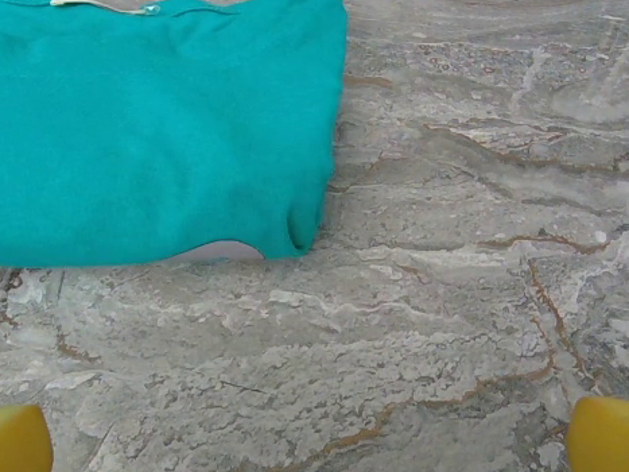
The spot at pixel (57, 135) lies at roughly 177mm from the camera.
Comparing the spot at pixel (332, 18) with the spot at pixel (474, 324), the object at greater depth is the spot at pixel (332, 18).
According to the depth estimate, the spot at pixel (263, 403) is 156mm from the camera.
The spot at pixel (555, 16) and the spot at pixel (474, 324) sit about 199mm from each other.
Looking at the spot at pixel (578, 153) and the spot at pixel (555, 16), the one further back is the spot at pixel (555, 16).
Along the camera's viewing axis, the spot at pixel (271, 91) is 193mm out.
